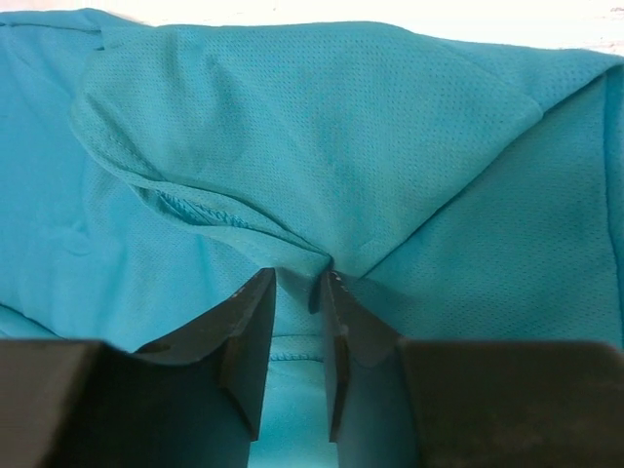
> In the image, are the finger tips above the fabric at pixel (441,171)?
No.
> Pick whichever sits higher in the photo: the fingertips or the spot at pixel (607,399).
In the photo, the fingertips appear higher than the spot at pixel (607,399).
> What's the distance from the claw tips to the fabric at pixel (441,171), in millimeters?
That's about 67 millimeters.
